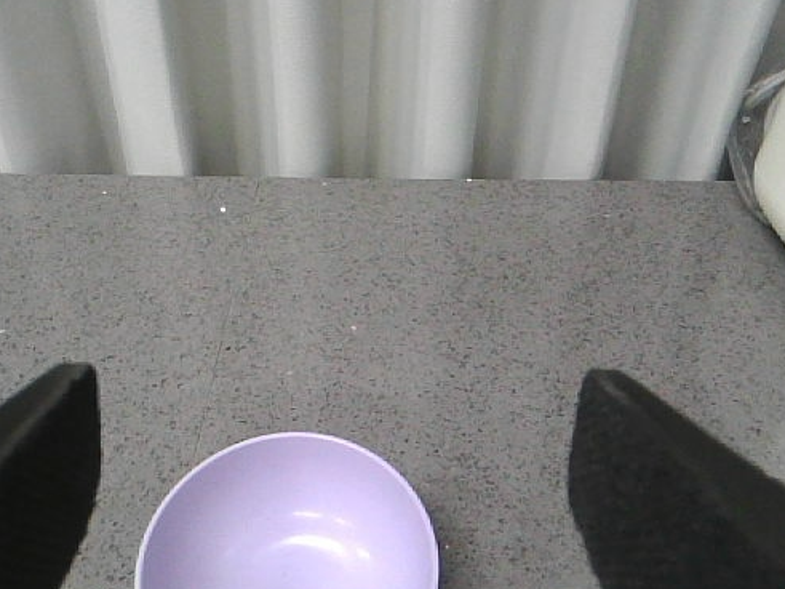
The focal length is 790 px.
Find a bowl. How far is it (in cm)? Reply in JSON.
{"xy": [291, 532], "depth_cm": 41.1}
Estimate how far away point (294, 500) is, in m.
0.42
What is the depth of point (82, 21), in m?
0.68
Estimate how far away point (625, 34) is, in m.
0.64
